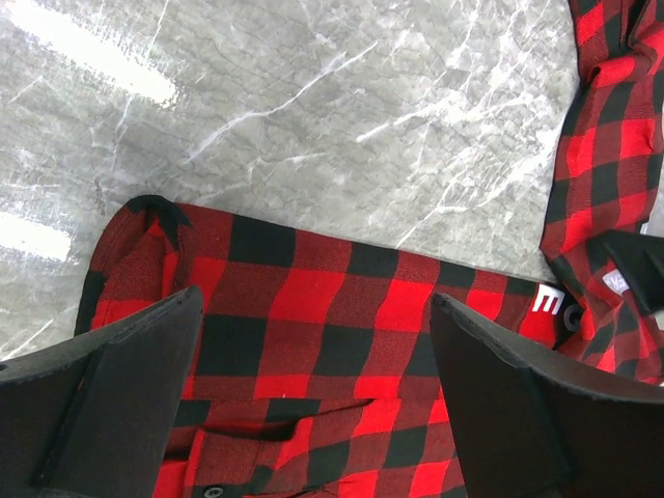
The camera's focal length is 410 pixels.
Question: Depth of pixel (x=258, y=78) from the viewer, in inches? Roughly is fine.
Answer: 9 in

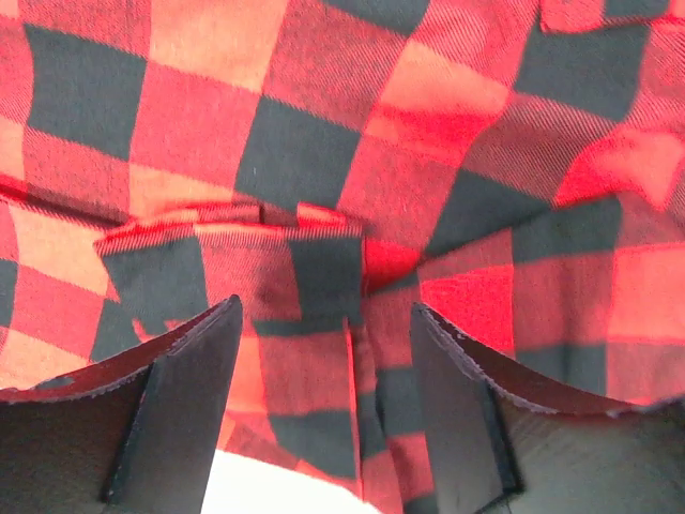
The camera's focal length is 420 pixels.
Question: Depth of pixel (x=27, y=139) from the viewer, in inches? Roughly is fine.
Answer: 6 in

